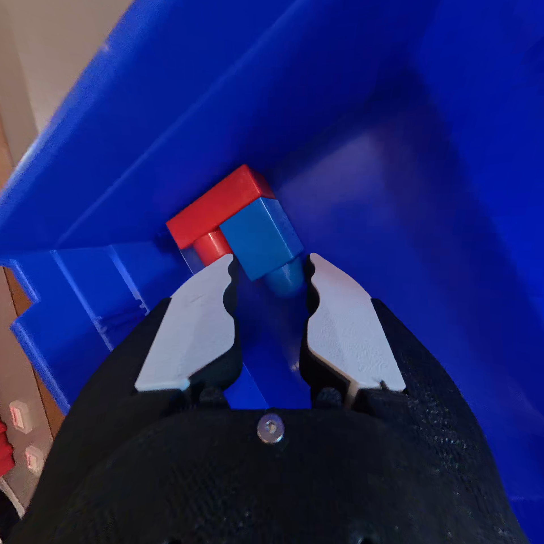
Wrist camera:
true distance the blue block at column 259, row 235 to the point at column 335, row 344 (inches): 2.9
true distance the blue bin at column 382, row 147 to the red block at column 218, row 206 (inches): 3.9
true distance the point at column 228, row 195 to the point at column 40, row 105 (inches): 8.2
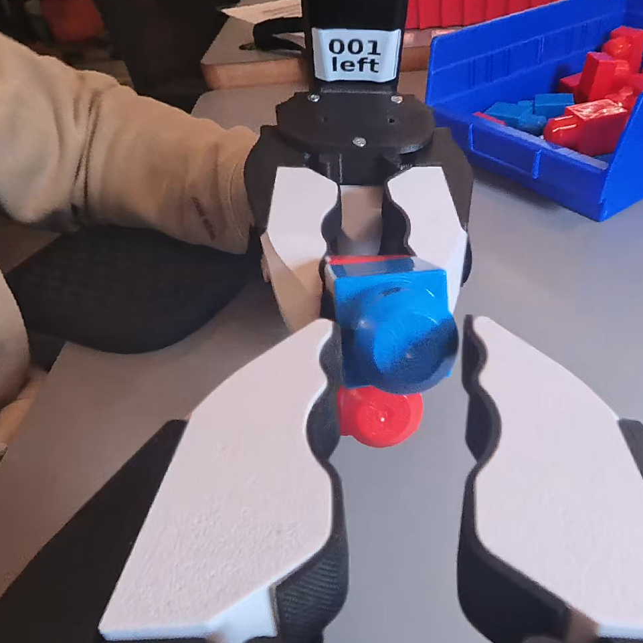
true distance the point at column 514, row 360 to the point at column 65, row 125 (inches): 16.5
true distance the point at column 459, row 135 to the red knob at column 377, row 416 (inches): 14.9
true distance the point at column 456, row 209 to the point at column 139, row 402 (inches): 8.6
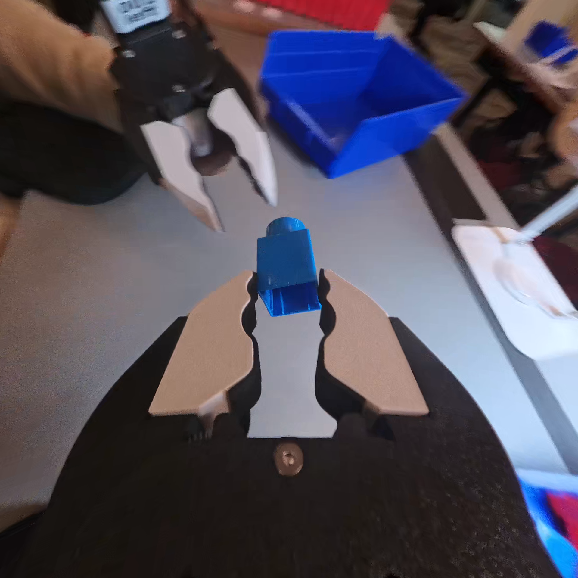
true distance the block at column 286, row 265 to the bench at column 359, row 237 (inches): 10.2
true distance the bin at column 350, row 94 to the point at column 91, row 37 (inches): 18.5
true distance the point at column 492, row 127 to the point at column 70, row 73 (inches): 93.4
